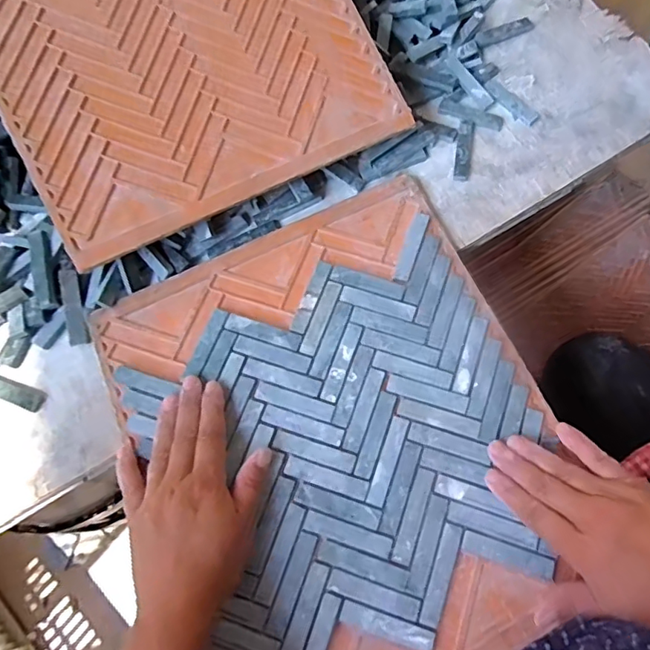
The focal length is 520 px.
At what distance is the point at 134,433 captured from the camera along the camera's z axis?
445 mm

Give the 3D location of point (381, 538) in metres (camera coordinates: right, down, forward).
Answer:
(0.044, 0.152, 0.387)

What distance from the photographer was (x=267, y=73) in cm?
45.0

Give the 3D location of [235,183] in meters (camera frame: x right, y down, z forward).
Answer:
(-0.071, -0.121, 0.454)

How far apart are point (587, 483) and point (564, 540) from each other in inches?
1.55

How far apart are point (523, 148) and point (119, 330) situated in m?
0.391

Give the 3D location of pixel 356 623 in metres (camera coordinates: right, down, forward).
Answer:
(0.026, 0.204, 0.378)

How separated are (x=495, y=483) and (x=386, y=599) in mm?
109

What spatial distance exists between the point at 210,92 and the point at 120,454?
0.297 meters

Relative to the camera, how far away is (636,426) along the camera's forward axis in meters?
0.430

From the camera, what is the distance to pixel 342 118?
1.477ft

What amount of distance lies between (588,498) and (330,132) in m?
0.350

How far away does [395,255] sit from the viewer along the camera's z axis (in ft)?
1.472

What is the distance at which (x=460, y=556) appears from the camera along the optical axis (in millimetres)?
376

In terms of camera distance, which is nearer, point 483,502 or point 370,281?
point 483,502

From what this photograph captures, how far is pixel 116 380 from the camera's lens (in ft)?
1.520

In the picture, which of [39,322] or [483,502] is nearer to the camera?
[483,502]

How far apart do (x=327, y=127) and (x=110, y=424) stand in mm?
299

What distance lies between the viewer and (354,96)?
450mm

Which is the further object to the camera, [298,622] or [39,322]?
[39,322]

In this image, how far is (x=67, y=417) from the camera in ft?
1.532
